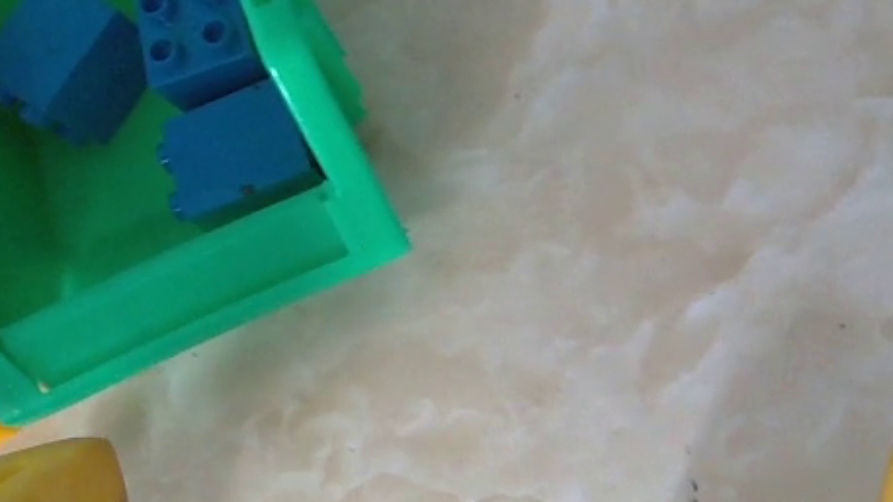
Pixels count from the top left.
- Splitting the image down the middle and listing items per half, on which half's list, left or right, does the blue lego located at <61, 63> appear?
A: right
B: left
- B
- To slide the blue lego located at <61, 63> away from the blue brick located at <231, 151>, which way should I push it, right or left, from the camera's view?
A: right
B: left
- B
